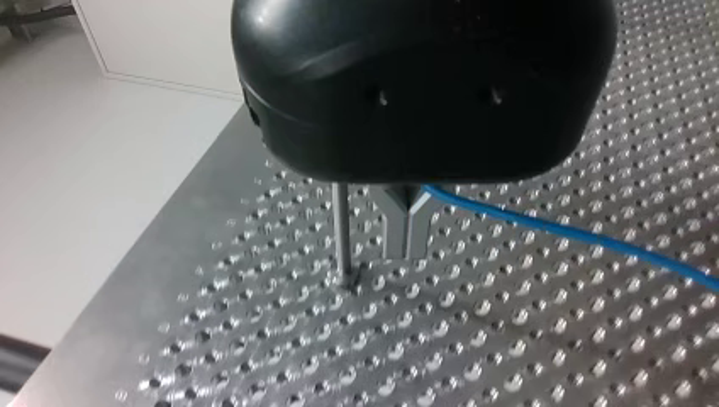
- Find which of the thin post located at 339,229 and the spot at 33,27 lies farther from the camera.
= spot at 33,27
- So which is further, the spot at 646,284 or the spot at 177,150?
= spot at 177,150
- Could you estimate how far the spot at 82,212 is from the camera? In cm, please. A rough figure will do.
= 127
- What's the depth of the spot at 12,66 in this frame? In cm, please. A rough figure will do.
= 169
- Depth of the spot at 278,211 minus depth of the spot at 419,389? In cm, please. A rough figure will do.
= 8
